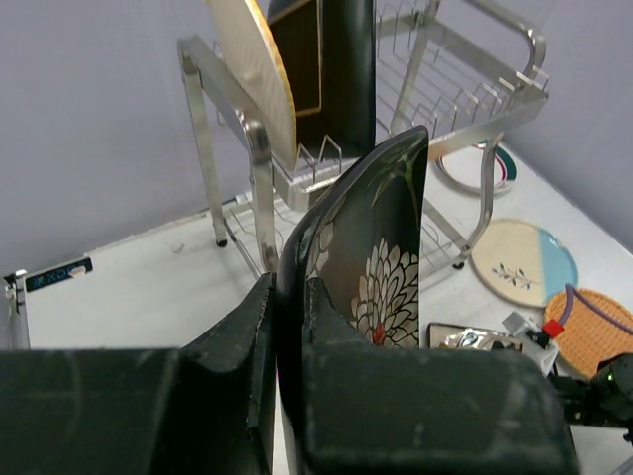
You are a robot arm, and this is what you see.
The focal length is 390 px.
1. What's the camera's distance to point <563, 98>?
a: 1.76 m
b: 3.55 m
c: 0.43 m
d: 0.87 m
d
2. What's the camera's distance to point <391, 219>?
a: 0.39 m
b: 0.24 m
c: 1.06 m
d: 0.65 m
b
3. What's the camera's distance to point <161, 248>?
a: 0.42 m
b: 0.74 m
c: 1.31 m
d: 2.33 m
b
